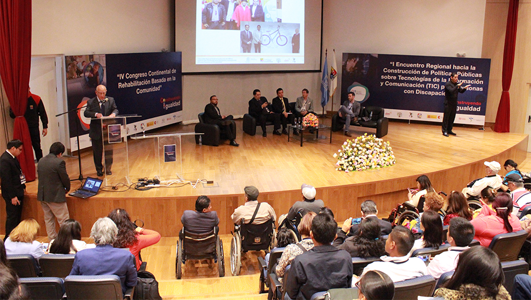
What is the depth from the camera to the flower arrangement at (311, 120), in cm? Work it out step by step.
Edge pixels: (302, 120), (318, 120)
Actual span across the view ~ 32.9 cm
Span in pixels = 318 - 302 = 16 px
Focal length ~ 470 px
Distance = focal length * actual span / span in pixels = 470 * 32.9 / 16 = 966.4 cm
